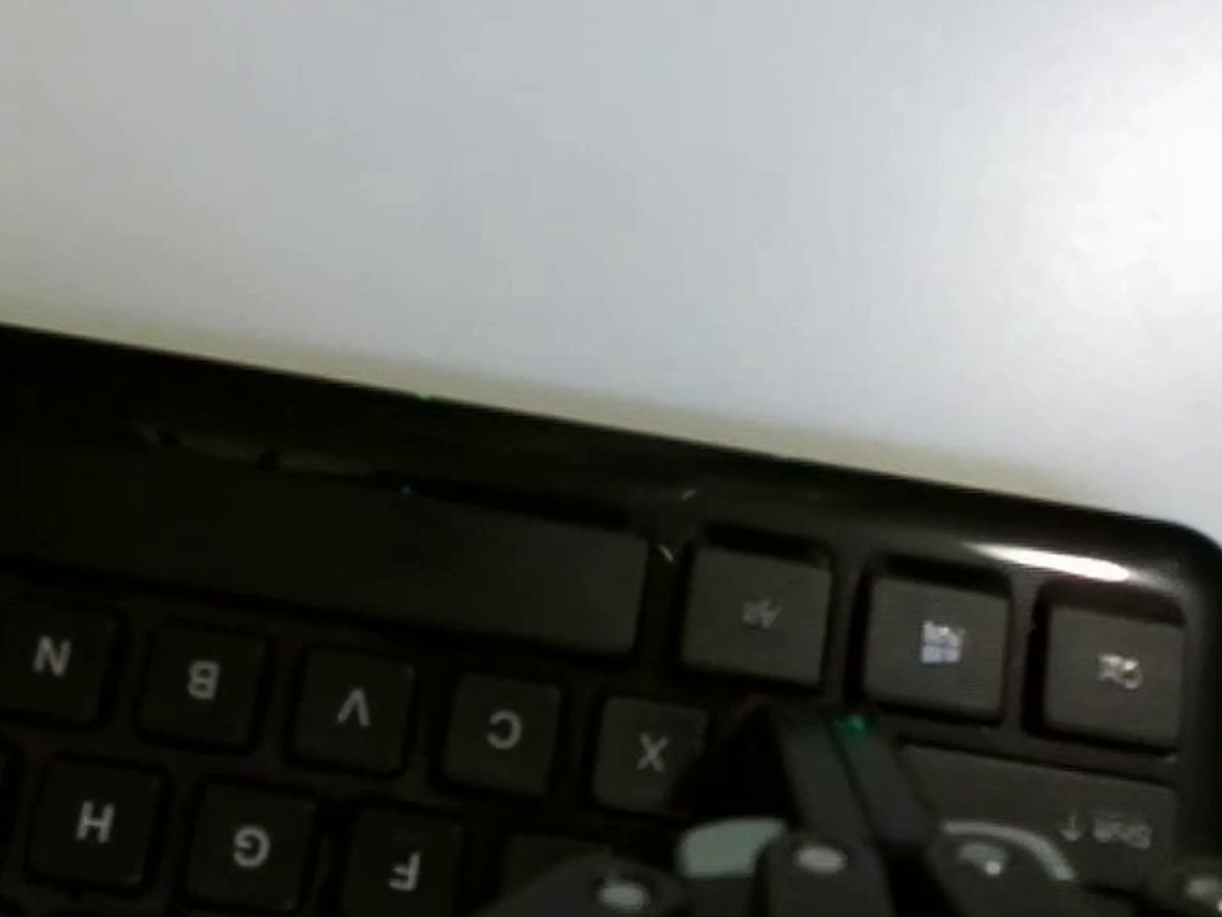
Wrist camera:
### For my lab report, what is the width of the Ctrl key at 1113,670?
1.9 cm.

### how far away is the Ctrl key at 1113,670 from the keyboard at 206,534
11.8 cm.

